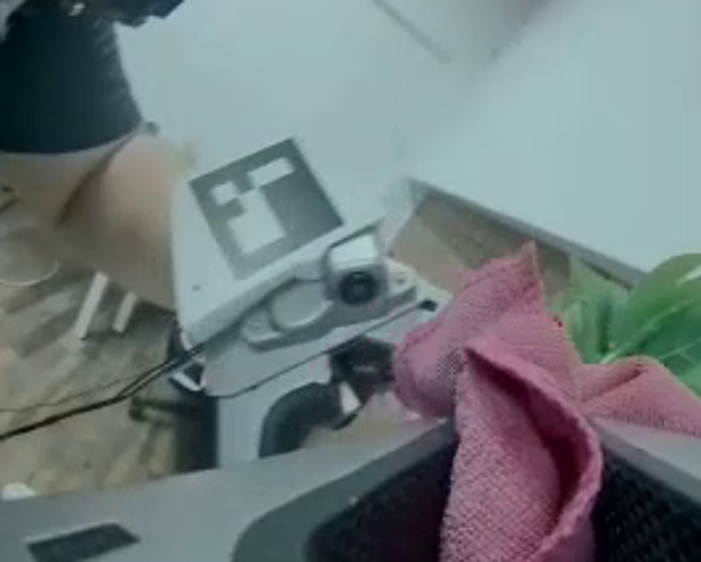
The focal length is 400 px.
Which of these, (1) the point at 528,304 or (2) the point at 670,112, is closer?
(1) the point at 528,304

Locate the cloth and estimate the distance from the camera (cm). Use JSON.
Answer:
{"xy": [509, 539], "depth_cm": 8.3}

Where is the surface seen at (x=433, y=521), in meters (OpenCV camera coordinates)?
(0.017, 0.062, 0.097)

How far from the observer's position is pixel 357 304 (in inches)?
6.96

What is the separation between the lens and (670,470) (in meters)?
0.060

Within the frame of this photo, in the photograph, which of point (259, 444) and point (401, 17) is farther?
point (401, 17)

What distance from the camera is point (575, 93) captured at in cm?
75.6

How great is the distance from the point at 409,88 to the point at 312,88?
22.74 inches

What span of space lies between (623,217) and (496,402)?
42.9 centimetres

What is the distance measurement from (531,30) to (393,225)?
140.5 cm

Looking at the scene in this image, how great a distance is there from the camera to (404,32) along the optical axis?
2.158 meters

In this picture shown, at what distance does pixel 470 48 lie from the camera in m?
2.139

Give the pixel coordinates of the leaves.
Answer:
(694,339)

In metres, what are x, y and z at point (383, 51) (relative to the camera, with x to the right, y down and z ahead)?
(0.117, -1.352, 2.204)

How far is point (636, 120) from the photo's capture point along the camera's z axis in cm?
47.1

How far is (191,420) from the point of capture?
1.659 meters

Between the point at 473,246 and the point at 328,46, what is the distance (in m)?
1.726

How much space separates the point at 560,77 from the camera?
910 mm

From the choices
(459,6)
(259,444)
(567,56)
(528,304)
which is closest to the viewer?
(528,304)
